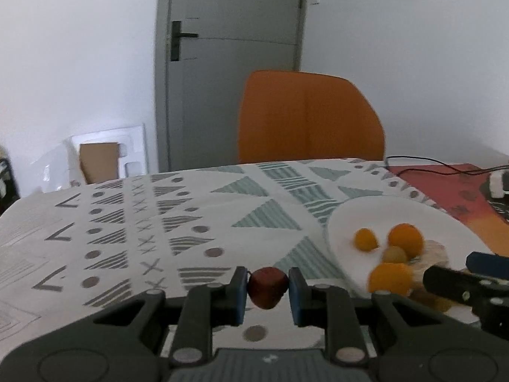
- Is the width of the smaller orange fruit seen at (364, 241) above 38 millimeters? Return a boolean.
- false
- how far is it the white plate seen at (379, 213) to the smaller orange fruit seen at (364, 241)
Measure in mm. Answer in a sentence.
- The straight-line distance between the white plate seen at (379, 213) and the smaller orange fruit seen at (364, 241) is 57 millimeters.
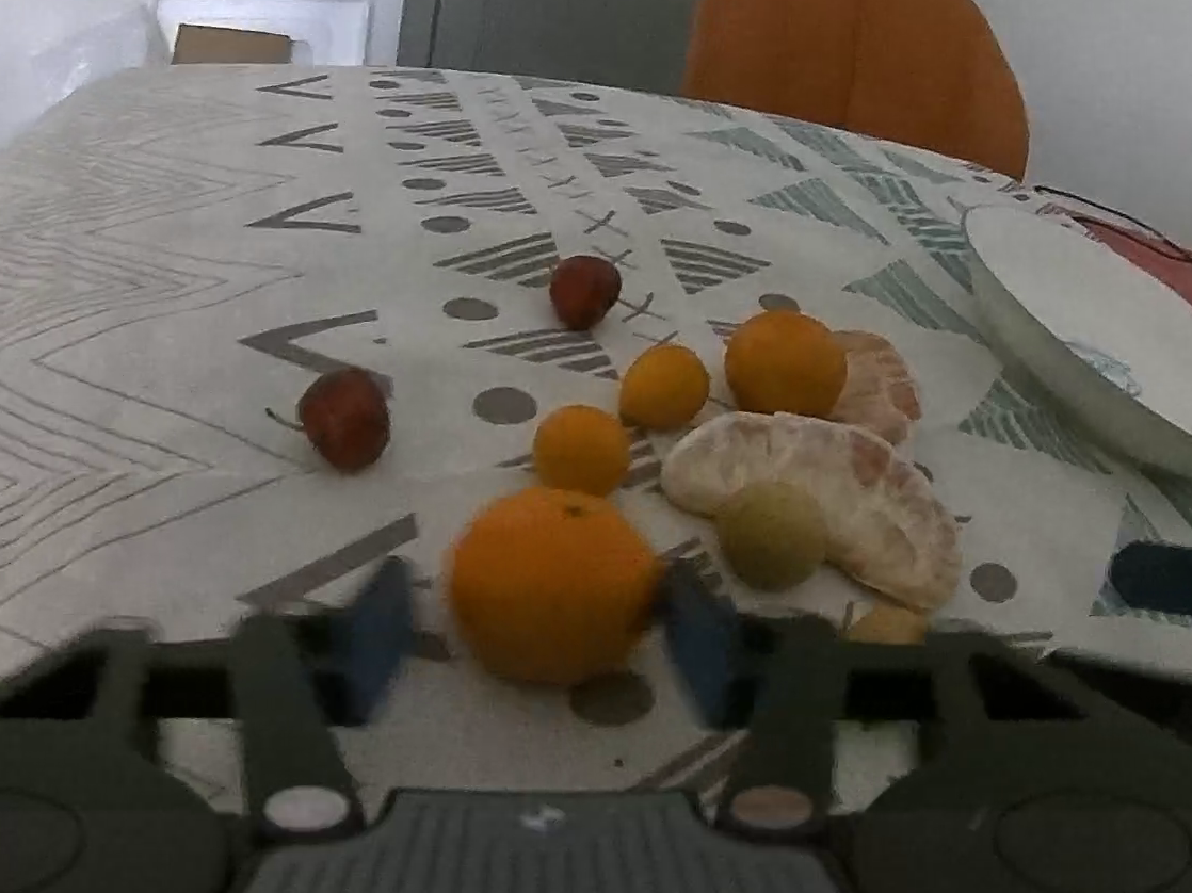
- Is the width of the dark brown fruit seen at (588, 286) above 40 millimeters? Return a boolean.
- false
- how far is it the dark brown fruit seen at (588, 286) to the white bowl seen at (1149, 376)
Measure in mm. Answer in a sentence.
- The straight-line distance between the dark brown fruit seen at (588, 286) and the white bowl seen at (1149, 376) is 314 millimeters.
